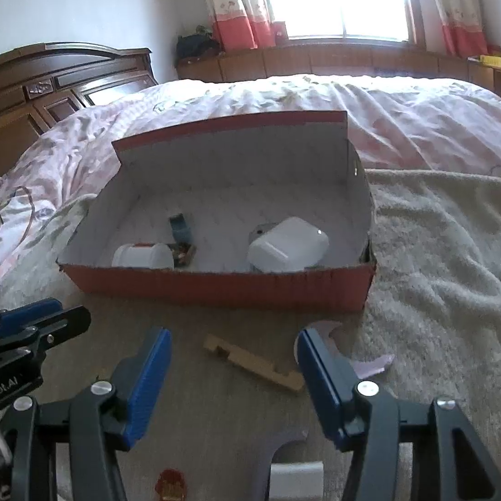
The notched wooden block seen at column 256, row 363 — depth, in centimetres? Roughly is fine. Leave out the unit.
17
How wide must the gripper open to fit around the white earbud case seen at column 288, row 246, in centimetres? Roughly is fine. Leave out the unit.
6
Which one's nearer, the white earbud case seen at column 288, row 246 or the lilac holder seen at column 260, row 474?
lilac holder
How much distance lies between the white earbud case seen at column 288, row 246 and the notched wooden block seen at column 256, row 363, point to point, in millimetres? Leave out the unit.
81
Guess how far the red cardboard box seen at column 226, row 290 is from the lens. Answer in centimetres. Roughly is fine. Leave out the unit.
19
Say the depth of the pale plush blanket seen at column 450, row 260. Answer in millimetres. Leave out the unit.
193
